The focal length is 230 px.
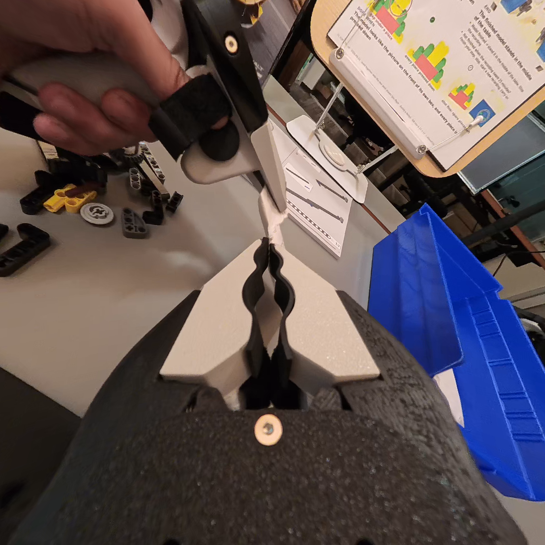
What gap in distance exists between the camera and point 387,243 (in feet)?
1.265

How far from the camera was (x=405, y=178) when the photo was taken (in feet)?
7.853

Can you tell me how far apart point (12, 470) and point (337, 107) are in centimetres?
397.2

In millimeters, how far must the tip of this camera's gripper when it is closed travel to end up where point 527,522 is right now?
491

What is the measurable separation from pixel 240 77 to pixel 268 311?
0.554ft

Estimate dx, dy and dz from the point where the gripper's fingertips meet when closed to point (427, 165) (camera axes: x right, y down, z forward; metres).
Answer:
(0.264, -0.167, 0.235)

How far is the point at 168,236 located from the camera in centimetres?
19.3

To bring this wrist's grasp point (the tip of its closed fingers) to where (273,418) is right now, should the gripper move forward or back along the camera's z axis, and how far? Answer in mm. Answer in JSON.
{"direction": "back", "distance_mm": 100}

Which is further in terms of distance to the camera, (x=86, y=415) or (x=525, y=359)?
(x=525, y=359)

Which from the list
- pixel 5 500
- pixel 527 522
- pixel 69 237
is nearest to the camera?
pixel 5 500

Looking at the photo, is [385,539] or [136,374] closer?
[385,539]

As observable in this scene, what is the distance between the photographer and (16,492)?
8.4 centimetres

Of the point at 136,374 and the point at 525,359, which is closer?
the point at 136,374

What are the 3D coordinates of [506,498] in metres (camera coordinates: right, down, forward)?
(0.298, 0.288, 0.291)

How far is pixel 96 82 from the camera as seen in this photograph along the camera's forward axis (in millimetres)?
115

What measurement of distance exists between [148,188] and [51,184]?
60mm

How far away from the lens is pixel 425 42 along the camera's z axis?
1.087ft

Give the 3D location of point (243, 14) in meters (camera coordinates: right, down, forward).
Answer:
(-0.045, -0.402, 0.357)

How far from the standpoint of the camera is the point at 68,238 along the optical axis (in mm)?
150

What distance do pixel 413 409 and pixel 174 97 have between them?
157 millimetres

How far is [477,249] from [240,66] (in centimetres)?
373.0

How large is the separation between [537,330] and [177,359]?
74.0 cm

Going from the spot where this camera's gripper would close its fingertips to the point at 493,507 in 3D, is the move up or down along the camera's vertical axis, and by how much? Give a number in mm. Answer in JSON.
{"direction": "down", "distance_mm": 59}

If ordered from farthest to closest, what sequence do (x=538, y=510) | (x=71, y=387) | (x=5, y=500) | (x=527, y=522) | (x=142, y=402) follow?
1. (x=538, y=510)
2. (x=527, y=522)
3. (x=71, y=387)
4. (x=5, y=500)
5. (x=142, y=402)

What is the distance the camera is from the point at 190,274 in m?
0.188

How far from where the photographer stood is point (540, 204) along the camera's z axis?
0.505 metres

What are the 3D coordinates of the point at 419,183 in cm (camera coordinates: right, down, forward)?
(141.6, -85.5, 220.5)
